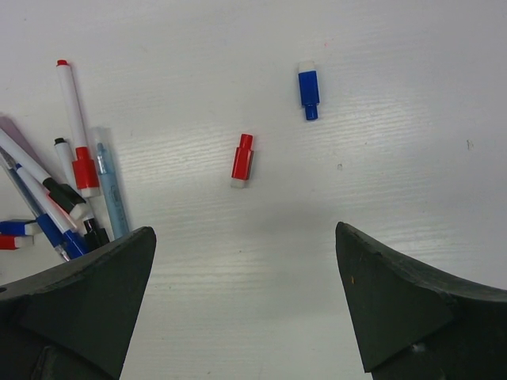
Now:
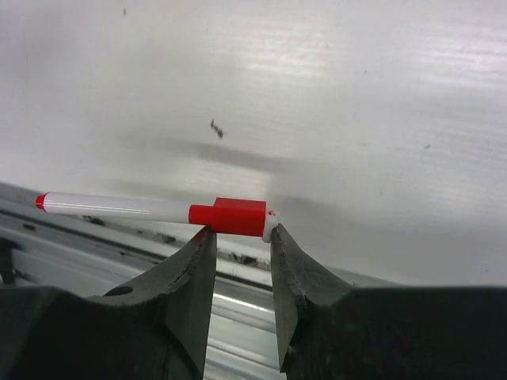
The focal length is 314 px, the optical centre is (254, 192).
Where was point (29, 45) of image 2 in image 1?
out of view
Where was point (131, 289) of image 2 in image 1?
on the gripper
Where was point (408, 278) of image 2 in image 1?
out of view
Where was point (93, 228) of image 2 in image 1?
out of view
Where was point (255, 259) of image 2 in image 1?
out of view
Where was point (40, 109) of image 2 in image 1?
out of view
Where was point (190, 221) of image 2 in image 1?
moved
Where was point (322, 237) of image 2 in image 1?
out of view
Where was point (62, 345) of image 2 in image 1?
on the gripper
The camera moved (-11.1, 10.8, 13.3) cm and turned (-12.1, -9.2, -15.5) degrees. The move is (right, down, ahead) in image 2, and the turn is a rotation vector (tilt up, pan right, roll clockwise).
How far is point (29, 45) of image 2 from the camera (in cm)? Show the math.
Same point in image 1: out of view, so can't triangulate
Depth by eye ≈ 22.1 cm
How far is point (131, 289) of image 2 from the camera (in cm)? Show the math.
Same point in image 1: it moves with the camera, so can't triangulate
Depth by eye ≈ 7.6 cm
